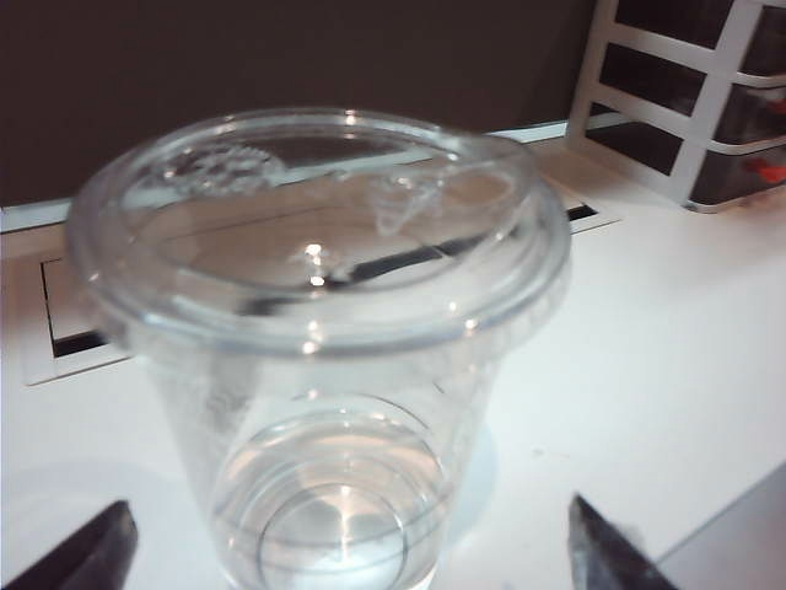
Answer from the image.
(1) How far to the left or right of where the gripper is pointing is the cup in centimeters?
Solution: 4.3 centimeters to the left.
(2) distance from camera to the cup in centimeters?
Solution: ~33.9 centimeters.
